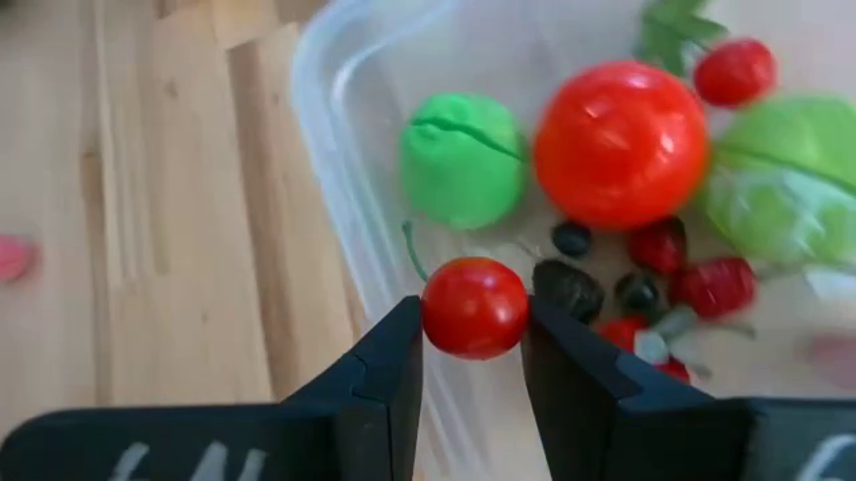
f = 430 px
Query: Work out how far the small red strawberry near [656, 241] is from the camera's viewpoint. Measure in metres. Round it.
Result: Looks like 0.16 metres.
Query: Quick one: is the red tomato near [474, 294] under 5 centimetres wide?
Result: Yep.
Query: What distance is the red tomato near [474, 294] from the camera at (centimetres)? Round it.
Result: Around 9 centimetres.
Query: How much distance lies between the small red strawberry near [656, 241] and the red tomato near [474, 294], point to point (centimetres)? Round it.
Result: Somewhere around 10 centimetres.
